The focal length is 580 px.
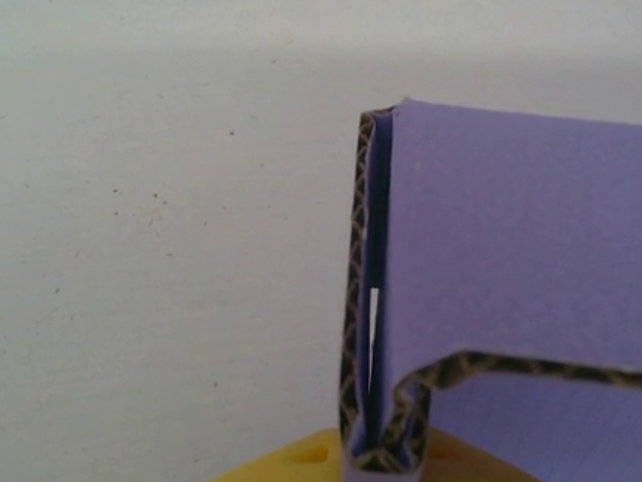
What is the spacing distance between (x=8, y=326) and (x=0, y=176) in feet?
0.124

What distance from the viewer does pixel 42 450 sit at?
12.8cm

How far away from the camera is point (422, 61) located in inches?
7.03

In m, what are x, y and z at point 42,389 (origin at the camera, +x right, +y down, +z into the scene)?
(-0.063, 0.033, 0.132)

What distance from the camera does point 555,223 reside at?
0.063 m

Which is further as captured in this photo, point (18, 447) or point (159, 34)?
point (159, 34)

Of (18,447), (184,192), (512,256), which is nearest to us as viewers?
(512,256)

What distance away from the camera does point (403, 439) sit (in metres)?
0.054

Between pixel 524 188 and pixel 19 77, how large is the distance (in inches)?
5.56

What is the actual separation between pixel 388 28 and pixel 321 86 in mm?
31

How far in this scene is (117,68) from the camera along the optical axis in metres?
0.161

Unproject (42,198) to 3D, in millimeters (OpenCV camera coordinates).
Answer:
(-69, -10, 146)

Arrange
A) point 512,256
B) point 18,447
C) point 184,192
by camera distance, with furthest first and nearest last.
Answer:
point 184,192, point 18,447, point 512,256

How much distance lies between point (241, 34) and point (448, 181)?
0.404 ft

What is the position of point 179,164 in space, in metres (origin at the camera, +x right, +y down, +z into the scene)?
(-0.037, -0.020, 0.155)

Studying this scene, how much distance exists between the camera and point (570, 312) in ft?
0.184

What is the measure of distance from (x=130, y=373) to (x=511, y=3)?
164mm

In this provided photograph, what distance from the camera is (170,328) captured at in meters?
0.141

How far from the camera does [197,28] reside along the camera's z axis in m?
0.169

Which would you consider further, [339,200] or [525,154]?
[339,200]

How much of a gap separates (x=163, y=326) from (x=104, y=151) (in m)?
0.049

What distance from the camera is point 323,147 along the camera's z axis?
0.537ft
